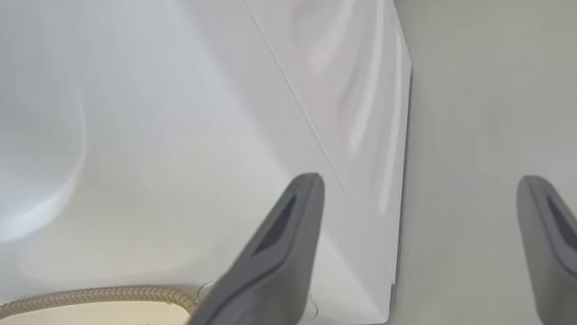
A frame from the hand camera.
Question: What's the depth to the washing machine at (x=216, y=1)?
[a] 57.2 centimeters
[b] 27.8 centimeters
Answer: b

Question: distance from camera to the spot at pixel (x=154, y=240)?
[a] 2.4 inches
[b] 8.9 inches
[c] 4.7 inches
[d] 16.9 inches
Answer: d

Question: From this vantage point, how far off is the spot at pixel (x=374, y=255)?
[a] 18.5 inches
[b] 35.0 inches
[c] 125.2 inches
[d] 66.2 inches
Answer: a

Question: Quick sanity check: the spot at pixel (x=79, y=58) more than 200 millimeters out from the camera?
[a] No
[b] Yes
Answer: b

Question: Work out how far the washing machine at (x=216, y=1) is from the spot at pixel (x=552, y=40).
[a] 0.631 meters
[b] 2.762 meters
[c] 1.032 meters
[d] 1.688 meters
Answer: a

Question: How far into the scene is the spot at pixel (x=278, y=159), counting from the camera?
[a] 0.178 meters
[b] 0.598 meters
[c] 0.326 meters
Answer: c

